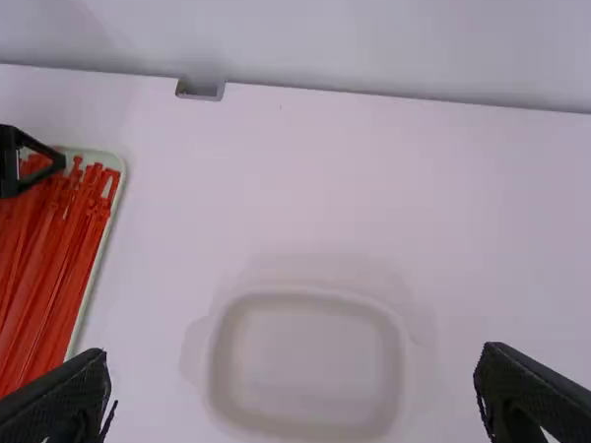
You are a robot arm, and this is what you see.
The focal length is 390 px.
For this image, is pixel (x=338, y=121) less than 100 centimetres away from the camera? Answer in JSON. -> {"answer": true}
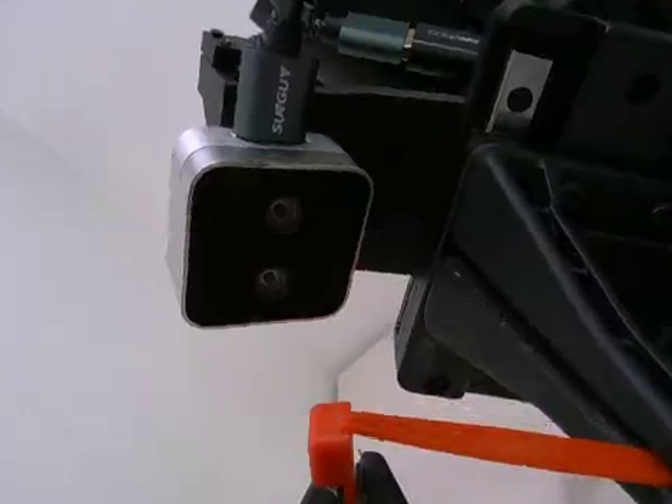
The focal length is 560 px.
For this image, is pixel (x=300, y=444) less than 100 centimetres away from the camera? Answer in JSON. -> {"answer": true}
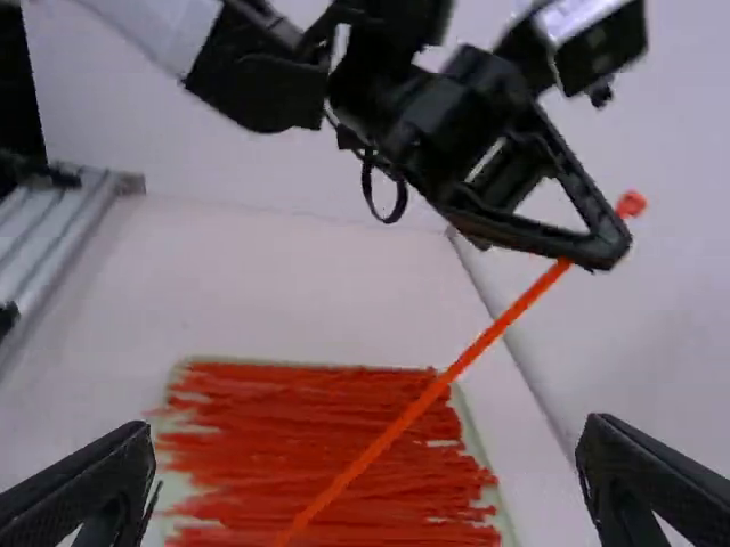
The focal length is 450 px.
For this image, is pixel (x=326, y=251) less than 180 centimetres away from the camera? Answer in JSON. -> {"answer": true}
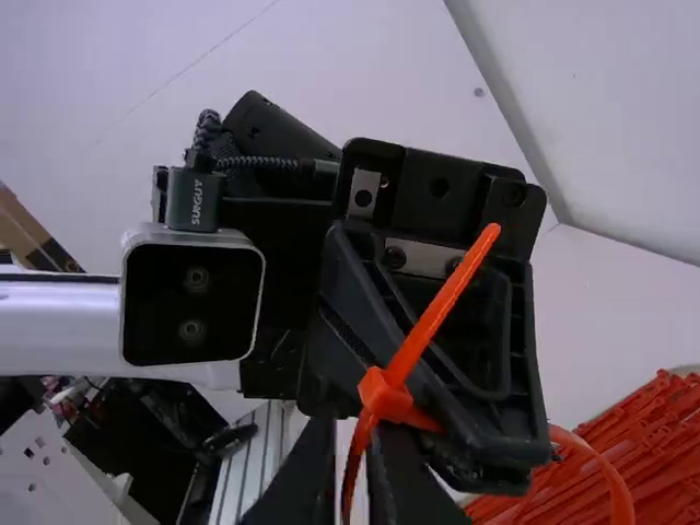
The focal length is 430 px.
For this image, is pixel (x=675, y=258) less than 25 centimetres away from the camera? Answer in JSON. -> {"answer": false}
